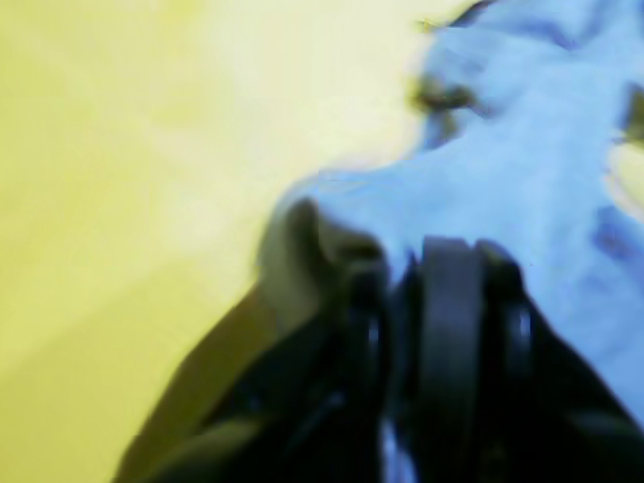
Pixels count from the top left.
The distance from the camera to pixel <158, 368> is 24 cm.
The depth of pixel <110, 33> is 33 cm.
Taking depth into account, pixel <348, 13> and pixel <93, 404> are 30 cm apart.
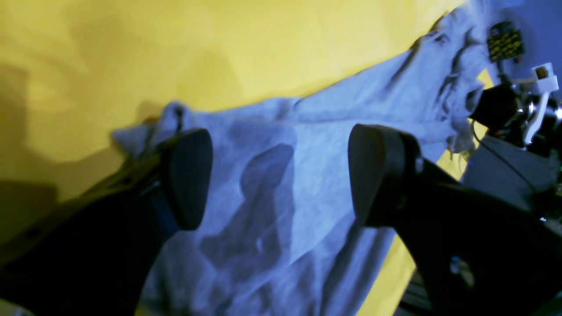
The distance from the camera to pixel <150, 100> is 12 cm.
The depth of pixel <247, 131> is 15 cm.
Taking depth into account, pixel <138, 42> and pixel <112, 129> are 5 cm apart.
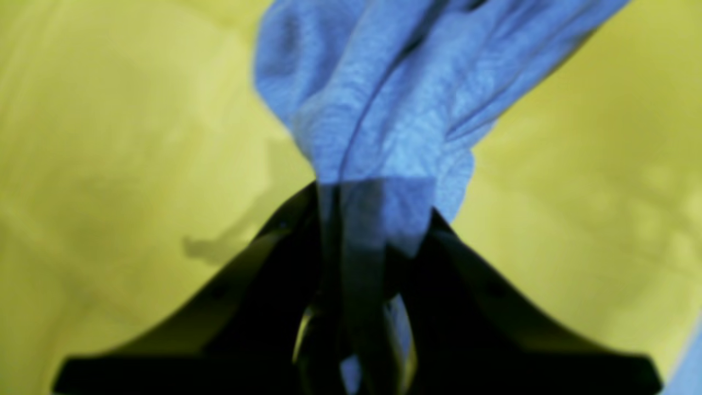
The distance from the camera to pixel <122, 233> is 22 cm.
The depth of pixel <218, 23> is 23 cm.
Taking depth into account, pixel <64, 149> and pixel <489, 208> are 32 cm apart.
